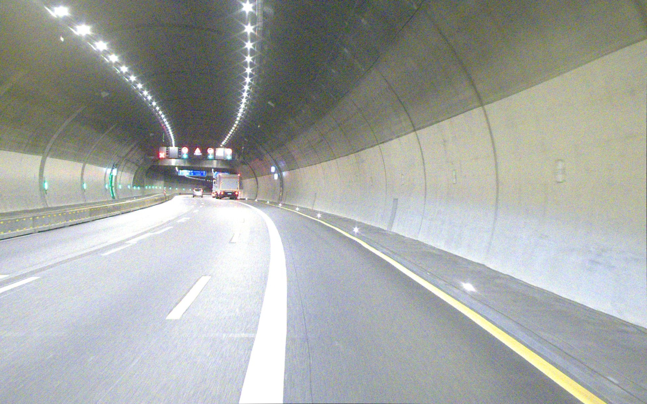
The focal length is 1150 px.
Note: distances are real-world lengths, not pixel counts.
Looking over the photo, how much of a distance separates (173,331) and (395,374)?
3251 mm

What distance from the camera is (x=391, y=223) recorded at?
41502mm

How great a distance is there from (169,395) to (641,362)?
424cm

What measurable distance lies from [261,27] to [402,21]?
17.4 m

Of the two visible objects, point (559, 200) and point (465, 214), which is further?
point (465, 214)

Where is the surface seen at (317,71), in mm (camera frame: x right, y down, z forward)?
(-156, -4957, 45382)

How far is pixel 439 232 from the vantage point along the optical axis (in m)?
29.6

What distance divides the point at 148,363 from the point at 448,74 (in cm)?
1561

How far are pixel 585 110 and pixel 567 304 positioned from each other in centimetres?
256

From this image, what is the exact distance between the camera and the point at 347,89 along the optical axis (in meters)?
42.6

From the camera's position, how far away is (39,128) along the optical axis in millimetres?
58613

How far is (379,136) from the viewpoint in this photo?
43329 mm

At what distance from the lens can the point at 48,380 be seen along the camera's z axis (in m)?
8.98

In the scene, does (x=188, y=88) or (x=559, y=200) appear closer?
(x=559, y=200)

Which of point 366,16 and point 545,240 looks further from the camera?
point 366,16

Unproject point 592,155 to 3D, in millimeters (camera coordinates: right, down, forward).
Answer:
(3588, -561, 15253)

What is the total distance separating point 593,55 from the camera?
13.9 m

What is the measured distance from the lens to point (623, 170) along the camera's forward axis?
13.9m

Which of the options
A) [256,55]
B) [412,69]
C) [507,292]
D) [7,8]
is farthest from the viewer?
[256,55]

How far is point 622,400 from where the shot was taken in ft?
26.9

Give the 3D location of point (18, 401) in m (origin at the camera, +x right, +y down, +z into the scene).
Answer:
(-2.14, 1.43, 8.16)

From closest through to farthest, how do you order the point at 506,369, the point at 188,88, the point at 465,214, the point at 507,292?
the point at 506,369 → the point at 507,292 → the point at 465,214 → the point at 188,88

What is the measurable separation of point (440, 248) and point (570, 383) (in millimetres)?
19210
